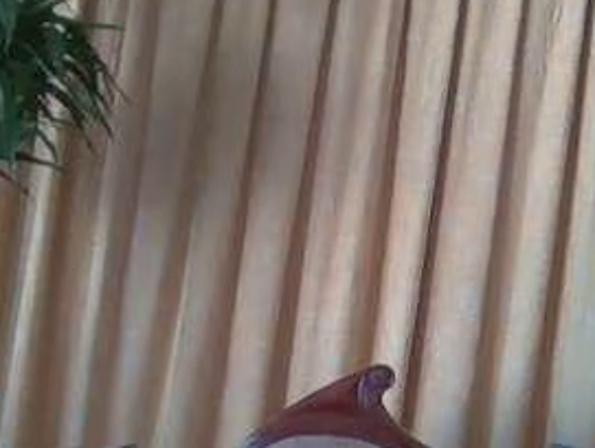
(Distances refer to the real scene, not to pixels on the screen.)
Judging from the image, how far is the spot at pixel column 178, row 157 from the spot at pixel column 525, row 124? around 0.96 meters
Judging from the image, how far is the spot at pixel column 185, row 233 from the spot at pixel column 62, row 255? around 0.36 meters
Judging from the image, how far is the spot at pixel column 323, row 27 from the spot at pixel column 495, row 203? around 0.68 meters
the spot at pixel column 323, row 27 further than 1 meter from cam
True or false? true
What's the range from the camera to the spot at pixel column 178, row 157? around 2.46 meters
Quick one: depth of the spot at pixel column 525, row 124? around 2.34 meters
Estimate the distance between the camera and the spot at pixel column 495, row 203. around 2.33 meters
